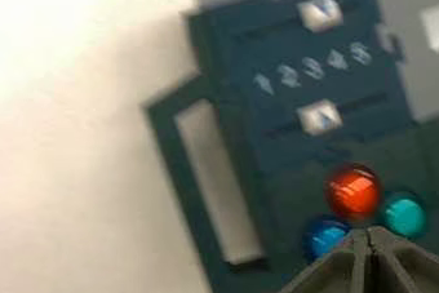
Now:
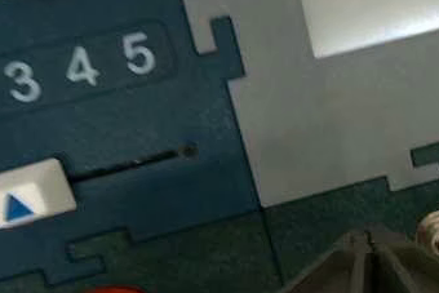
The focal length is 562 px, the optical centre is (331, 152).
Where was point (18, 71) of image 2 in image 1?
[307, 61]
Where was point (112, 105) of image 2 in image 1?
[350, 76]
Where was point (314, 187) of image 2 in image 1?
[437, 110]
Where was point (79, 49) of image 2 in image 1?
[332, 50]
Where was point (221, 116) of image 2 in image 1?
[395, 79]
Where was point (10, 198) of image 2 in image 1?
[323, 113]
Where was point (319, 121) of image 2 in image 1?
[437, 79]
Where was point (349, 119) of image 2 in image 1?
out of view
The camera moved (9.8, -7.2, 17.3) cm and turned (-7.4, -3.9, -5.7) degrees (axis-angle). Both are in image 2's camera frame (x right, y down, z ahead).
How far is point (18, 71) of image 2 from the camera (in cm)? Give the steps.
Same point in image 1: (307, 61)
Lens distortion: small
With the camera's turn undone = (307, 61) rotated by (7.4, 3.9, 5.7) degrees = (358, -16)
Parallax in x = 358 - 18 = 340 px
Pixels from centre = 358 - 331 = 27 px
Depth = (focal length × move right - pixels from centre × move ahead) / parallax = (562 × 9.8 - 27 × 17.3) / 340 = (5507.6 - 467.1) / 340 = 5040.5 / 340 = 14.8 cm
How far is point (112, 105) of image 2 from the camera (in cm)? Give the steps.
Same point in image 1: (350, 76)
Lens distortion: small
With the camera's turn undone = (350, 76) rotated by (7.4, 3.9, 5.7) degrees = (401, 4)
Parallax in x = 401 - 112 = 289 px
Pixels from centre = 401 - 331 = 70 px
Depth = (focal length × move right - pixels from centre × move ahead) / parallax = (562 × 9.8 - 70 × 17.3) / 289 = (5507.6 - 1211) / 289 = 4296.6 / 289 = 14.9 cm
